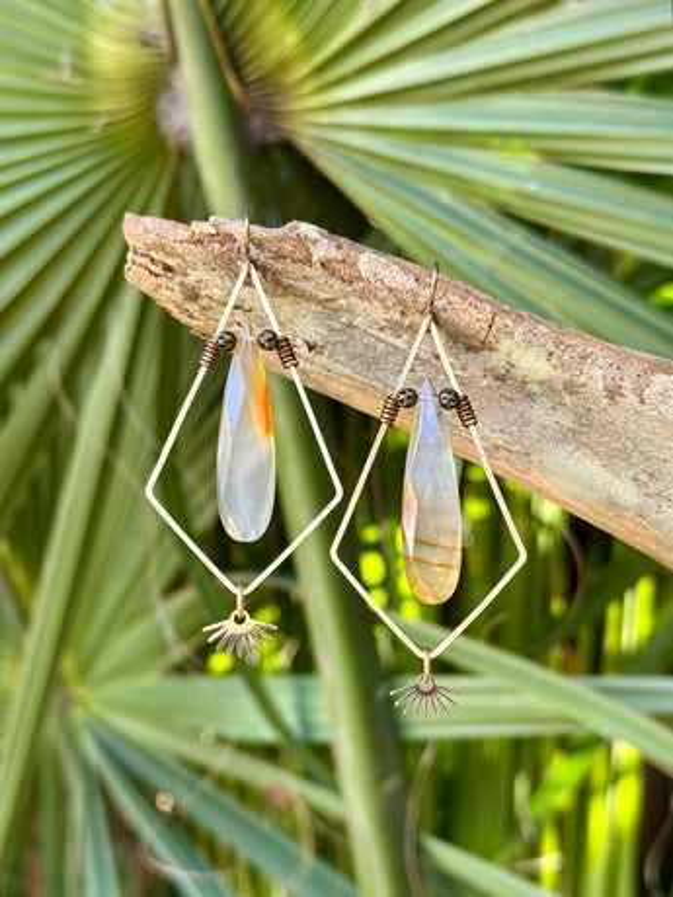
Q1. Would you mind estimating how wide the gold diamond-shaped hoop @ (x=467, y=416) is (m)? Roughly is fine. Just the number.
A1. 0.03

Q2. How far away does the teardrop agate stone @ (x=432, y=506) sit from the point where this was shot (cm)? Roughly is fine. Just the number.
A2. 23

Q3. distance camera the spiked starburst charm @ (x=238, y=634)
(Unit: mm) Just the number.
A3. 232

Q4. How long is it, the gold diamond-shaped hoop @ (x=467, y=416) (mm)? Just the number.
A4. 66

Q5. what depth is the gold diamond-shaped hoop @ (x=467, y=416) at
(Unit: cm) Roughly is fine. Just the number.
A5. 24

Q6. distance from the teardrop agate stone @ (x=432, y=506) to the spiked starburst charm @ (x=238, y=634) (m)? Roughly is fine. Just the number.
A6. 0.03

